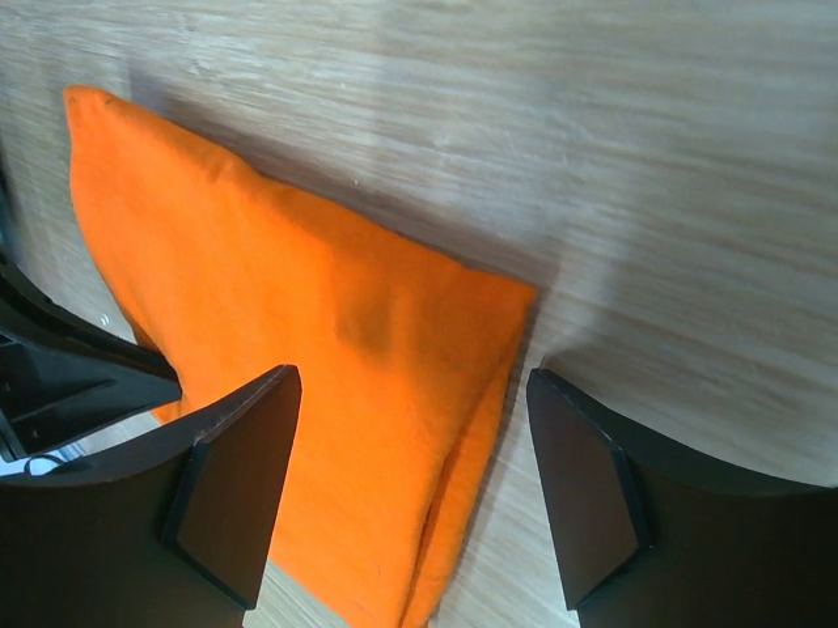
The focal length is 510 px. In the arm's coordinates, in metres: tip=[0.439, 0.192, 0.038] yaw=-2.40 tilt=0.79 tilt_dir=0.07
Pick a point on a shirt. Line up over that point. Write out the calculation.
Shirt: at (262, 301)
Where the gripper would land: (420, 369)
Offset right in the image ≈ -0.071 m
Offset up in the image ≈ 0.005 m
Image right, in the arm's axes = (cos(yaw), sin(yaw)) = (cos(-2.40), sin(-2.40)) = (-0.737, -0.675)
Image up, in the arm's axes = (-sin(yaw), cos(yaw)) = (0.675, -0.737)
Move = offset right × image right + offset up × image up = -0.071 × (-0.737, -0.675) + 0.005 × (0.675, -0.737) = (0.056, 0.044) m
New position = tip + move = (0.439, 0.192) + (0.056, 0.044) = (0.495, 0.236) m
Length of the move = √(0.056² + 0.044²) = 0.071 m
Lined up before moving (within 0.02 m)? 0.071 ≥ 0.02, so no
